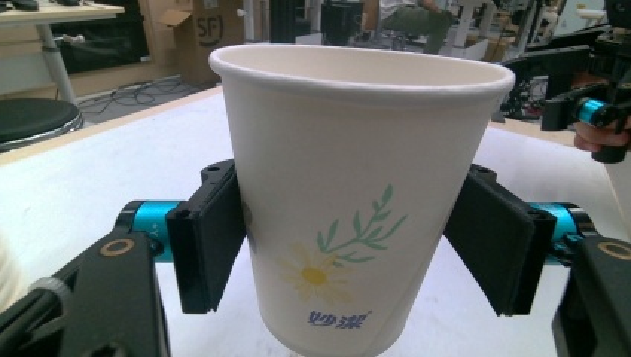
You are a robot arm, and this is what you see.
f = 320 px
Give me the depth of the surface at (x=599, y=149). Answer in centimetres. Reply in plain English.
In camera coordinates, the surface at (x=599, y=149) has a depth of 29.4 cm.
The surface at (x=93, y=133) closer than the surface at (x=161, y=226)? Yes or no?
no
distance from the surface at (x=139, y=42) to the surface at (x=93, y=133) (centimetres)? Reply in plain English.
The 3D distance between the surface at (x=139, y=42) and the surface at (x=93, y=133) comes to 248.6 cm.
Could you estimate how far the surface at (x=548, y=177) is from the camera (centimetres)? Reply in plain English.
The camera's distance to the surface at (x=548, y=177) comes out to 34.0 cm.
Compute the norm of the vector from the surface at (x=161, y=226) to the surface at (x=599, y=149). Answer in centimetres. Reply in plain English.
The surface at (x=161, y=226) and the surface at (x=599, y=149) sit about 36.9 cm from each other.
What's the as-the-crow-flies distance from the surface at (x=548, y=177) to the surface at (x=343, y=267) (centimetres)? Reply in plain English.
Measured in 3D, the distance from the surface at (x=548, y=177) to the surface at (x=343, y=267) is 35.7 cm.
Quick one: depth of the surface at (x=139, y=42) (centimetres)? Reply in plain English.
The camera is separated from the surface at (x=139, y=42) by 240.4 cm.
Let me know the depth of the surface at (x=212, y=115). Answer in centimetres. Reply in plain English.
The camera's distance to the surface at (x=212, y=115) comes out to 42.6 cm.
